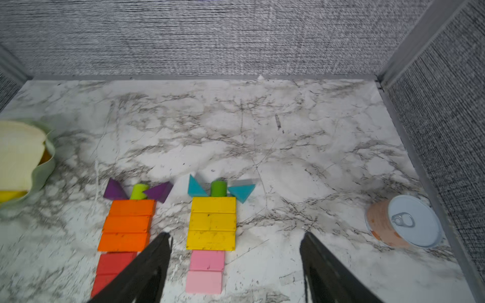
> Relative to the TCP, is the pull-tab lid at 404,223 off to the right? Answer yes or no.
Yes.
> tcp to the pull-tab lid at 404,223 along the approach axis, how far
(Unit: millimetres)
About 134 mm.
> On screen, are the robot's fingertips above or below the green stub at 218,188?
The robot's fingertips appear below the green stub at 218,188 in the picture.
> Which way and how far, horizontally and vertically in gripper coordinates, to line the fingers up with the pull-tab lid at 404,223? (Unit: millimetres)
The gripper should go 268 mm right and 136 mm down.
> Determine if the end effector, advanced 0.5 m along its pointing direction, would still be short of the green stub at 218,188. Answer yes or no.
No.
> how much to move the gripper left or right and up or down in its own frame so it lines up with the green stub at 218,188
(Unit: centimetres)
To line the gripper up with the green stub at 218,188 in its own frame, it should move 4.1 cm left and 14.4 cm down.
